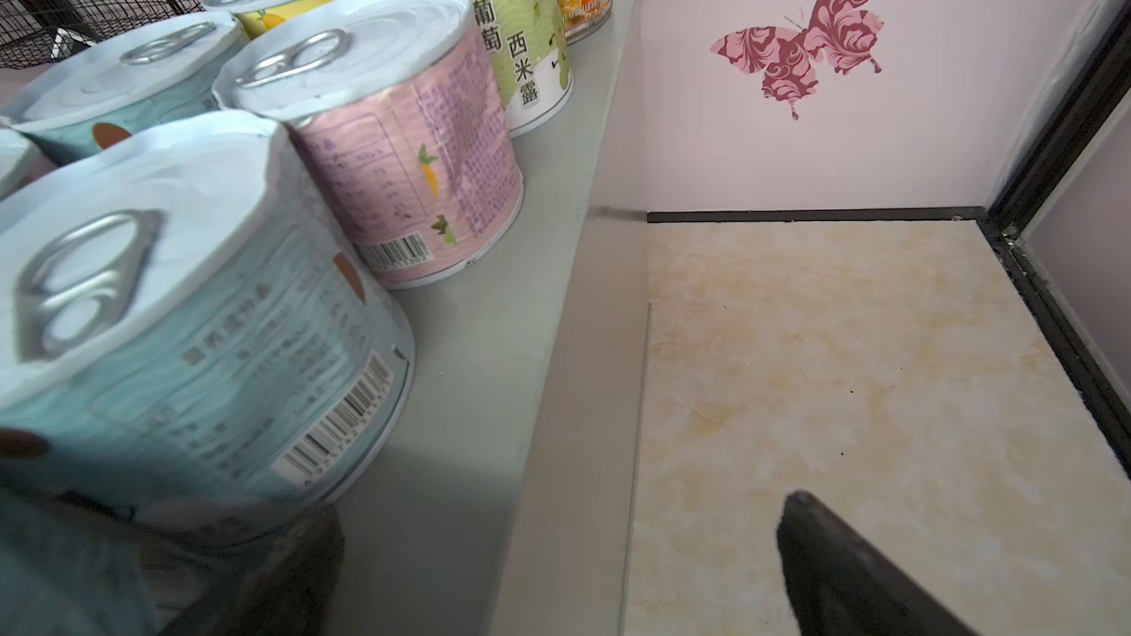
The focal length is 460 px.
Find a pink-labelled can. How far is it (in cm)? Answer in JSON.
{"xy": [370, 73], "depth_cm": 11.3}
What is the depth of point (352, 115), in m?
0.109
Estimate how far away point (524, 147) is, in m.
0.188
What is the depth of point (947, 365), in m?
0.448
